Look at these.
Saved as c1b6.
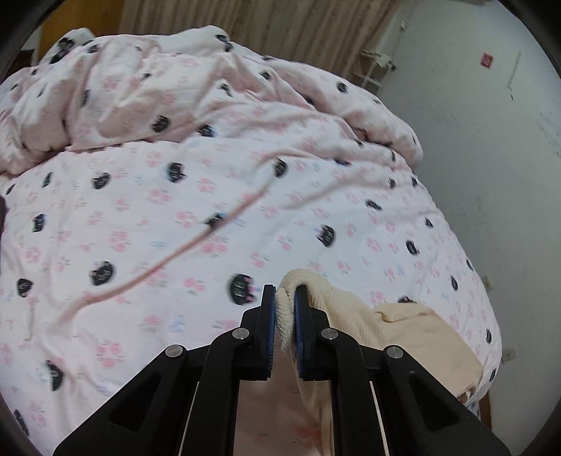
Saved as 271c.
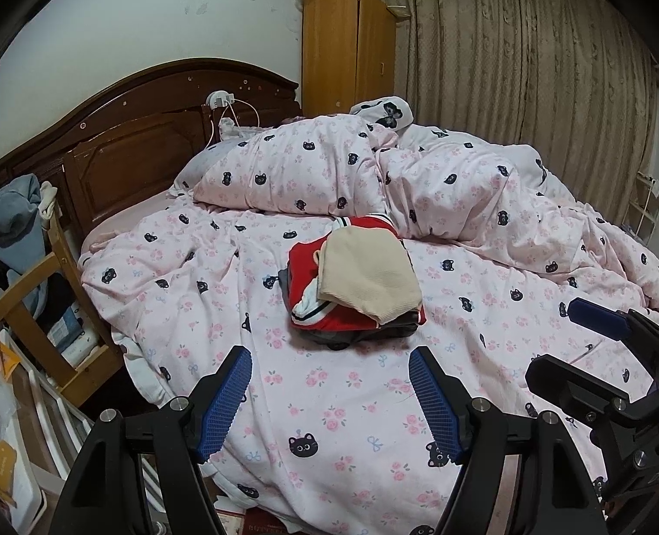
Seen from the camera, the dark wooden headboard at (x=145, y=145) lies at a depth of 83.2cm.
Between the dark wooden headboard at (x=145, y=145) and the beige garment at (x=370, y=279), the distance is 110.1cm.
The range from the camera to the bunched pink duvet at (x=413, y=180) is 53.2cm.
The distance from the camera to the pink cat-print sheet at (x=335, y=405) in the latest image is 27.2cm.
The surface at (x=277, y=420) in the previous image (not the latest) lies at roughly 13.7cm from the camera.
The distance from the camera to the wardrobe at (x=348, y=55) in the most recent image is 126.4cm.
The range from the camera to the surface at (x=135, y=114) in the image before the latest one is 24.0cm.
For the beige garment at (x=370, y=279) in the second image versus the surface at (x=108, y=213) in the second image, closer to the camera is the beige garment at (x=370, y=279) in the second image.
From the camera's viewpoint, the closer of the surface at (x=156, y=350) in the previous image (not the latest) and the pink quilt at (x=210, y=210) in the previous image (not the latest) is the surface at (x=156, y=350) in the previous image (not the latest).
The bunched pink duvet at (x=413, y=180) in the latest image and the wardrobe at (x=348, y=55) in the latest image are 135.7cm apart.
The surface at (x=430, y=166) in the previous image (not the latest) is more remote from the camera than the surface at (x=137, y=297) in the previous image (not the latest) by 97.6cm.
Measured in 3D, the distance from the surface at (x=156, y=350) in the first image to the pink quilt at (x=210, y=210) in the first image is 18.0cm.
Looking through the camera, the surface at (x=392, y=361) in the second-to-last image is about 5.9cm away.
